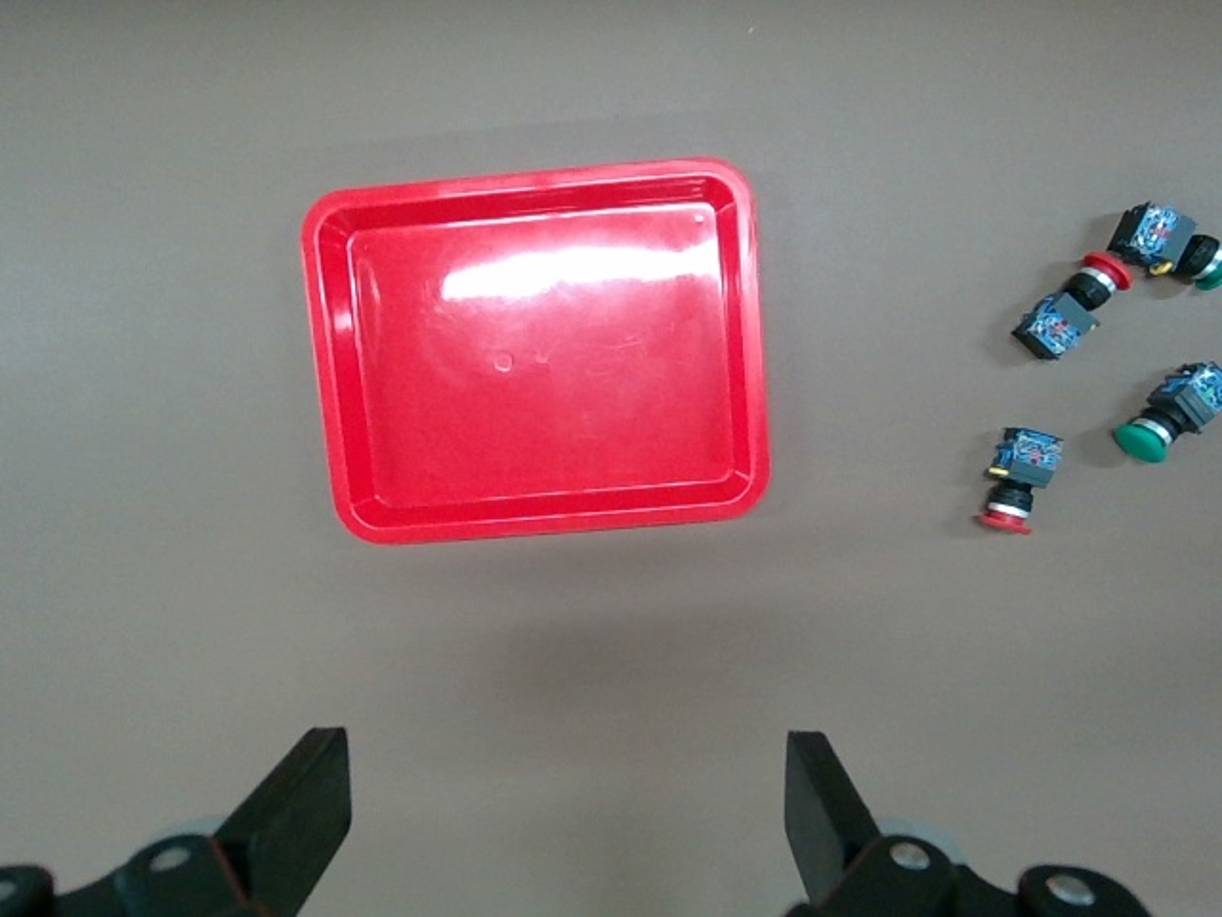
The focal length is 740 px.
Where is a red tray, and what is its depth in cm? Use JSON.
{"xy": [541, 352], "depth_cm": 57.1}
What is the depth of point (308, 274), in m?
0.541
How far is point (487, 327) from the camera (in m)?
0.569
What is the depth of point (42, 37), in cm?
54.8
